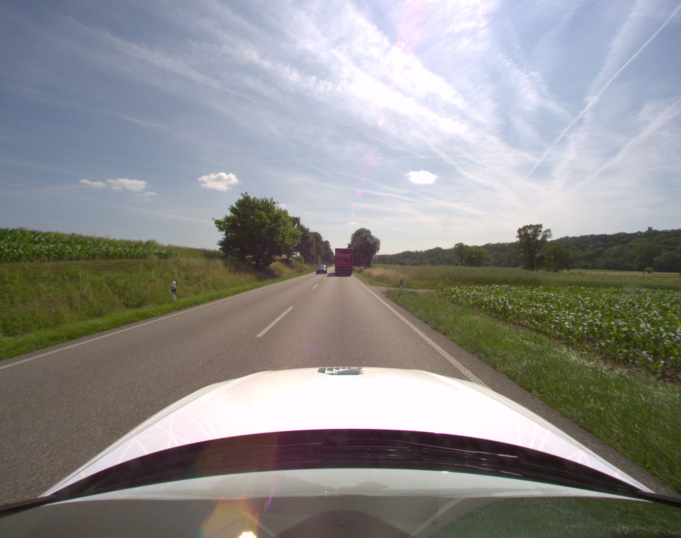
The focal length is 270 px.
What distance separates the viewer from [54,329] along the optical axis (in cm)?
606

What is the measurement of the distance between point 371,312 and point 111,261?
1442cm

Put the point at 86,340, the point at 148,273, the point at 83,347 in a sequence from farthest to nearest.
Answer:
1. the point at 148,273
2. the point at 86,340
3. the point at 83,347

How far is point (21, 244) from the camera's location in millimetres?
11744

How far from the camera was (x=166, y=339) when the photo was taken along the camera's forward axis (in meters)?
5.84

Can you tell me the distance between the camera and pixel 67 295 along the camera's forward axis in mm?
8744

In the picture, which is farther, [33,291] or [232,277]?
[232,277]

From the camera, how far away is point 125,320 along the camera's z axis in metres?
7.46

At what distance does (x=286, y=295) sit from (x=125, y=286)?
22.5 ft

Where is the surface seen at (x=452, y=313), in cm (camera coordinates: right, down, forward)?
(312, 123, 767)

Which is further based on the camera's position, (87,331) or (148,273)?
(148,273)

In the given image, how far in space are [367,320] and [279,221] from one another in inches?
929

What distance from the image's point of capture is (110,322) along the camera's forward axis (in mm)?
7017

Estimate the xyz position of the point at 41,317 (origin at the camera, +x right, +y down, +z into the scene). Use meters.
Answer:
(-8.02, 1.27, 7.23)

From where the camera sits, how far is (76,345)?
5.47 m

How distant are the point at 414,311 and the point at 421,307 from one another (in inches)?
18.2

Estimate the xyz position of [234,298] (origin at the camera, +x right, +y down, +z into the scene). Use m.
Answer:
(-5.12, 1.38, 13.10)

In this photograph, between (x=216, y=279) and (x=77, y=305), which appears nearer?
(x=77, y=305)

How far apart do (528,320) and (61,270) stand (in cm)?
1678

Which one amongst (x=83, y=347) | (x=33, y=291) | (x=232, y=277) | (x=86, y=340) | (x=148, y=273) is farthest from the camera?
(x=232, y=277)

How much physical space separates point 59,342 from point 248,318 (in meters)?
3.99

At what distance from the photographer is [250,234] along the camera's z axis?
3278cm

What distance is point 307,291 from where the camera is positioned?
621 inches
